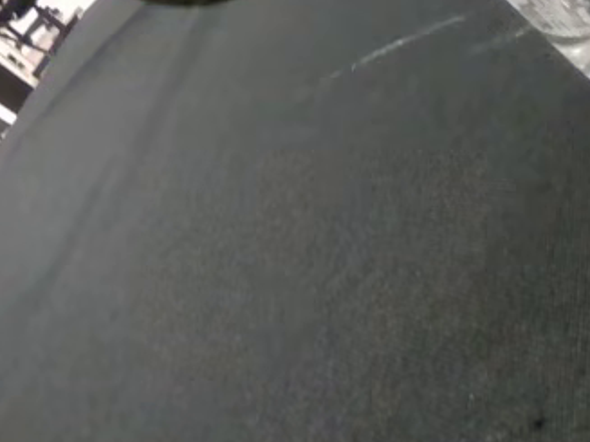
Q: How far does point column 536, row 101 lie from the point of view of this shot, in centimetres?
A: 17.1 cm
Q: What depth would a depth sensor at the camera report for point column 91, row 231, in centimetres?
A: 35.4 cm
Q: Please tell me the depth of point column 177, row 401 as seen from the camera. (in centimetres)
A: 21.4 cm
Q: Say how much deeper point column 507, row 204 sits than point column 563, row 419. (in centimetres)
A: 3.8 cm
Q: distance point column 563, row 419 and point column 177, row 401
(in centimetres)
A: 10.7 cm
